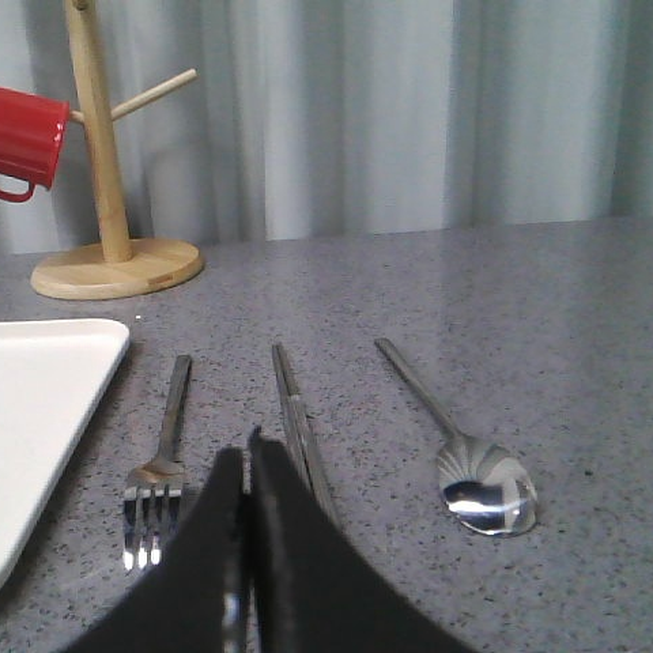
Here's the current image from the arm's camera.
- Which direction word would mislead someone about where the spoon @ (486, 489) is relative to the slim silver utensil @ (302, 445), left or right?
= left
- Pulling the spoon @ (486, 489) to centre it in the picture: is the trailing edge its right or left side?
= right
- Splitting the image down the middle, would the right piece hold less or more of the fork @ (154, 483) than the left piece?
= less
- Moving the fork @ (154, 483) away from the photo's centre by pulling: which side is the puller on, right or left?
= left
